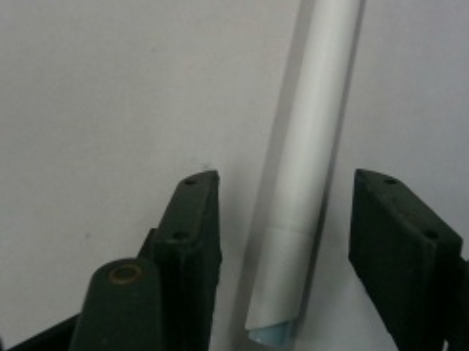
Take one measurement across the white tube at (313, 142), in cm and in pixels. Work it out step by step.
Physical size ≈ 1.3 cm
Edge pixels: (286, 137), (333, 147)
Apparent size = √((333 - 286)² + (147 - 137)²) = 48 px
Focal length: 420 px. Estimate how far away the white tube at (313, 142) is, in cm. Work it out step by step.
Distance from the camera = focal length × physical size / apparent size = 420 × 1.3 / 48 = 11.4 cm
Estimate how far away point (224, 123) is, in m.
0.121
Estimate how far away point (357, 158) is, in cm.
11.9
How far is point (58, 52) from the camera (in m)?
0.126
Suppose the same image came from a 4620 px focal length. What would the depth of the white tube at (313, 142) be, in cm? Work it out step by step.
Distance from the camera = focal length × physical size / apparent size = 4620 × 1.3 / 48 = 125.1 cm
